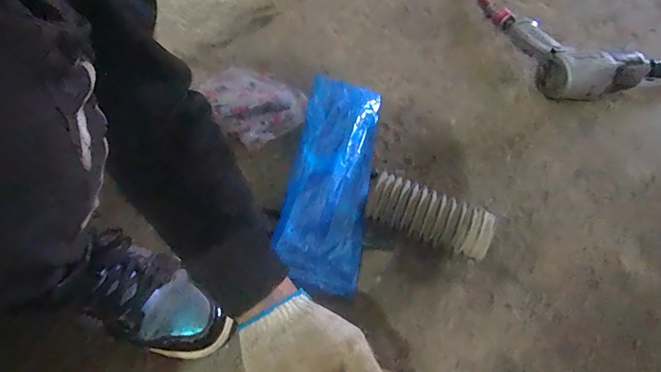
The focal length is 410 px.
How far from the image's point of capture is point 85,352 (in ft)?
1.380

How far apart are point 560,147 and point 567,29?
282 millimetres

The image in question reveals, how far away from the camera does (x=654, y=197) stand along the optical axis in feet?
1.763

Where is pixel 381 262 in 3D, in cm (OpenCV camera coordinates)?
(6.1, 9.1, 48.9)

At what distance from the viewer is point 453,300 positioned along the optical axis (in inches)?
18.19

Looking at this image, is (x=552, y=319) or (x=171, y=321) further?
(x=552, y=319)

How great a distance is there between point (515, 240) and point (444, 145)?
0.172 meters

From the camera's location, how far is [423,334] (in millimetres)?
436

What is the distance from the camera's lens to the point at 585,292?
47.3 cm

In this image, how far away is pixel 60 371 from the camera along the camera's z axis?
1.350ft

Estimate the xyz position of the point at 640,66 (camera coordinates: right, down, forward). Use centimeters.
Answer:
(45.9, -17.7, 60.5)

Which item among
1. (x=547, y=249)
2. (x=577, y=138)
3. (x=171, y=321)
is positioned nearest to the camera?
(x=171, y=321)

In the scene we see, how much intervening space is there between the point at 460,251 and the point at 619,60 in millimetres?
390

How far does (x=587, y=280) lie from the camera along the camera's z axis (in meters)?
0.481

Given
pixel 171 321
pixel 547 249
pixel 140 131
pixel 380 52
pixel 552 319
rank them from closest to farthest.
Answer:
pixel 140 131 → pixel 171 321 → pixel 552 319 → pixel 547 249 → pixel 380 52

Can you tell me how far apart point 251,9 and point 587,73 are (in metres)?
0.618

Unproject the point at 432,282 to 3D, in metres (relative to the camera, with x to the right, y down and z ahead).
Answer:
(0.118, 0.111, 0.473)

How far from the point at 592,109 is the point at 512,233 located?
271 millimetres

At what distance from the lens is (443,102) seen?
0.659 meters

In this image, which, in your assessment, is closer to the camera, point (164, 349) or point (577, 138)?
point (164, 349)

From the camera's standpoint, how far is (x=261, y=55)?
0.731 meters

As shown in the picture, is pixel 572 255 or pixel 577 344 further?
pixel 572 255

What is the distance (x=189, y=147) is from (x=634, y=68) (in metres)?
0.636
